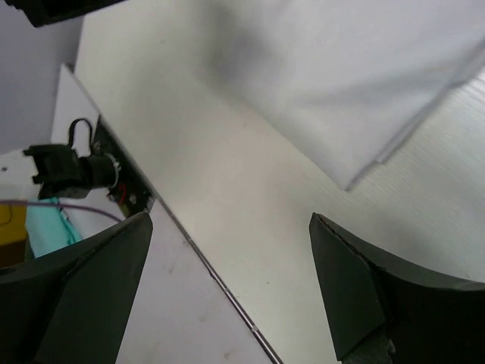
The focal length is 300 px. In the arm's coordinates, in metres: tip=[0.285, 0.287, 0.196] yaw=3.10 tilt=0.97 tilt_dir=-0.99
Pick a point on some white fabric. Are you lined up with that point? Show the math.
White fabric: pixel (344, 75)
Where the gripper would land if it went straight down: (357, 183)
Offset right in the picture ≈ -0.018 m
Offset up in the picture ≈ 0.102 m
Picture right, in the arm's axes = (cos(yaw), sin(yaw)) = (cos(3.10), sin(3.10)) = (-0.999, 0.042)
Picture up, in the arm's axes = (-sin(yaw), cos(yaw)) = (-0.042, -0.999)
Move = offset right × picture right + offset up × picture up = -0.018 × (-0.999, 0.042) + 0.102 × (-0.042, -0.999) = (0.014, -0.103) m
New position = tip + move = (0.285, 0.287) + (0.014, -0.103) = (0.299, 0.184) m
Distance to move = √(0.014² + (-0.103)²) = 0.104 m
Lined up (within 0.02 m)? 0.104 ≥ 0.02, so no
